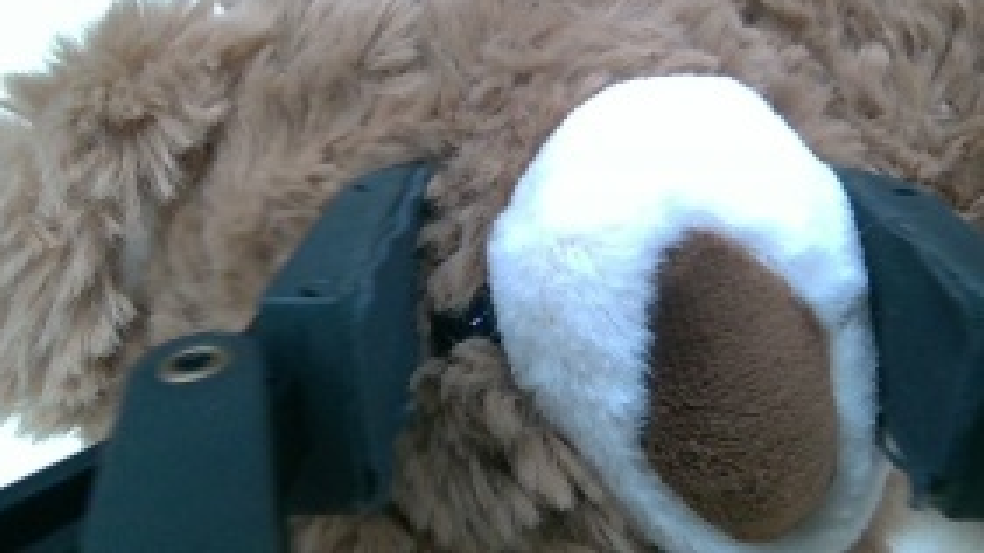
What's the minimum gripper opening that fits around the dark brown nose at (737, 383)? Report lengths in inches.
0.7 inches.
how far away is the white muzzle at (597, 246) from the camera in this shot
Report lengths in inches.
3.6 inches.
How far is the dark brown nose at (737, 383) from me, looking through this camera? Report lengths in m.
0.078 metres.
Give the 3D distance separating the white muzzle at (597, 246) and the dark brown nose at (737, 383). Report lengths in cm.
2.4 centimetres.
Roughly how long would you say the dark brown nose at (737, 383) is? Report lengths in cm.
2.9 centimetres.
